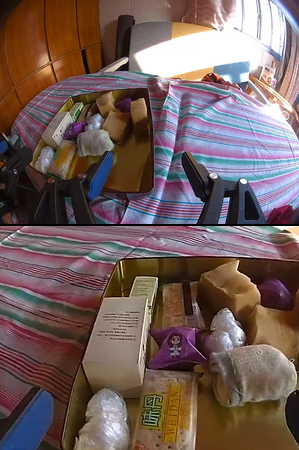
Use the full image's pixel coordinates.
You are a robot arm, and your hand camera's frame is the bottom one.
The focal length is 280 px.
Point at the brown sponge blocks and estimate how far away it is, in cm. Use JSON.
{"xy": [275, 326], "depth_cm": 29.3}
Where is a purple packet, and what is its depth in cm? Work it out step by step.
Position in the image: (174, 349)
Endpoints: (177, 369), (177, 327)
Apparent span = 369 − 327 = 42 px
Real span ≈ 4.3 cm
Depth = focal length × real span ÷ apparent span = 280 × 4.3 ÷ 42 = 28.7 cm
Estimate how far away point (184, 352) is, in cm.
26.5
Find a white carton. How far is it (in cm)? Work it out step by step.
Position in the image: (118, 346)
Endpoints: (88, 341), (146, 348)
Apparent span = √((146 − 88)² + (348 − 341)²) = 58 px
Real span ≈ 5.4 cm
Depth = focal length × real span ÷ apparent span = 280 × 5.4 ÷ 58 = 26.1 cm
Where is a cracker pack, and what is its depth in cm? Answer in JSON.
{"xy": [168, 419], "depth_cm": 21.8}
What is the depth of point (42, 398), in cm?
9.7
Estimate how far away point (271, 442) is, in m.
0.224
